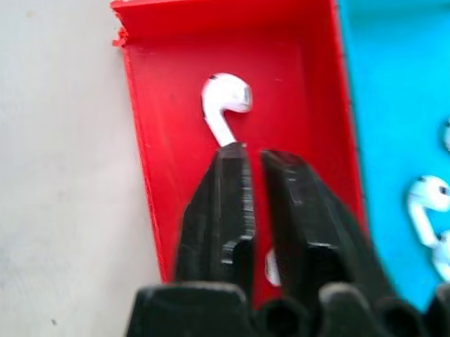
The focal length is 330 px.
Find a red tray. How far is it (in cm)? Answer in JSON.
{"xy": [147, 145], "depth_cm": 12.7}
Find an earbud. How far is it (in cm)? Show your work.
Location: (224, 101)
Opposite edges: (202, 109), (248, 109)
Size in pixels = 248 - 202 = 46 px
Real size: about 1.8 cm
Distance = focal length * real size / size in pixels = 330 * 1.8 / 46 = 12.9 cm
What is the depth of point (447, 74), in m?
0.147
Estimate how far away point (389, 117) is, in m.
0.142
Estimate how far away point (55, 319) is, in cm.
12.4
